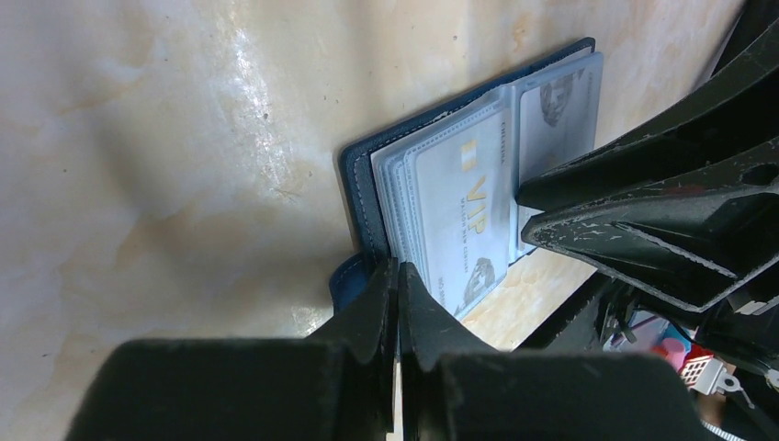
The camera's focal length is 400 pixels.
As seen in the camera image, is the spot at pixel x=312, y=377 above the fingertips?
no
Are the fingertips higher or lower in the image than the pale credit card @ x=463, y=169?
lower
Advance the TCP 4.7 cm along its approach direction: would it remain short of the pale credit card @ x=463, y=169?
no
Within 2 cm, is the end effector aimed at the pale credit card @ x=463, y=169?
no
